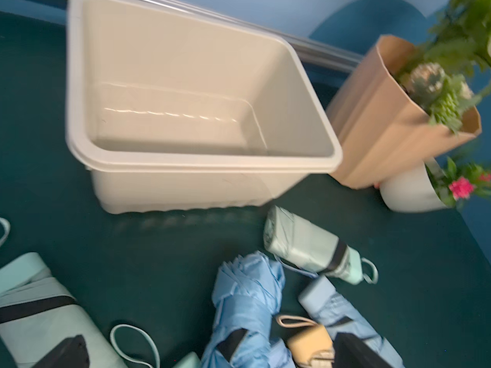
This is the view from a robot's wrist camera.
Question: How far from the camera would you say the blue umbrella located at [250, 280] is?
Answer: 27.6 centimeters

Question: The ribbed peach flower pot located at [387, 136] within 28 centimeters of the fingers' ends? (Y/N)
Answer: N

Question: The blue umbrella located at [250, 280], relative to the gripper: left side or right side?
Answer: right

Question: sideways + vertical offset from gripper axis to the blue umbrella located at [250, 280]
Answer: 4.4 centimeters to the right, 12.0 centimeters down

